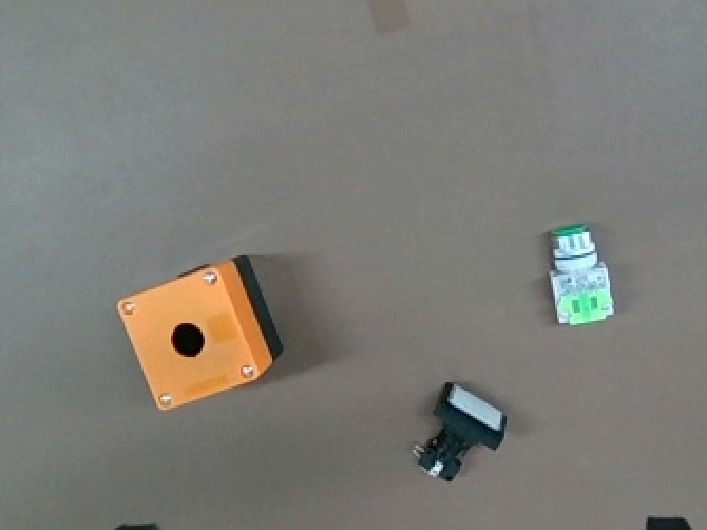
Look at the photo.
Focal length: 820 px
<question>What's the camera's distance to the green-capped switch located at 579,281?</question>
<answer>52.5 cm</answer>
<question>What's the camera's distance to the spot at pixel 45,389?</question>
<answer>62.8 cm</answer>
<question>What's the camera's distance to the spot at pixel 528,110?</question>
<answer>53.9 cm</answer>
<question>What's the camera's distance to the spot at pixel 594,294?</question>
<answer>52.5 cm</answer>
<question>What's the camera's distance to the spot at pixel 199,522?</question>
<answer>62.6 cm</answer>
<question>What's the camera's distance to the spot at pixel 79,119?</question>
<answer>59.2 cm</answer>
